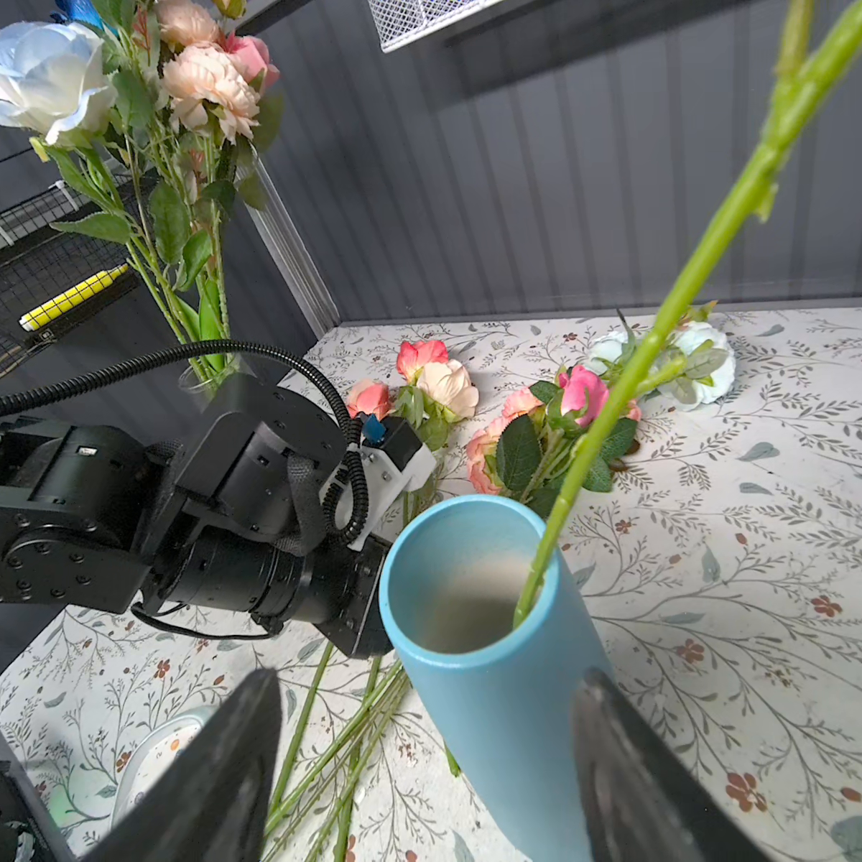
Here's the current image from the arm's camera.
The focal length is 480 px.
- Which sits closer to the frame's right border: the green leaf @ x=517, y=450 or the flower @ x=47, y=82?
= the green leaf
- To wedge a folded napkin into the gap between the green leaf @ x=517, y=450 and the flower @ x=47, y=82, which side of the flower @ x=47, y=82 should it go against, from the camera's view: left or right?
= right
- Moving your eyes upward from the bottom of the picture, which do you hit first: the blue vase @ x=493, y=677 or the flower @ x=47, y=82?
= the blue vase
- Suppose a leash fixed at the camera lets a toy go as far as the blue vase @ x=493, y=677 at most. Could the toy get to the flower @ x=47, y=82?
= no
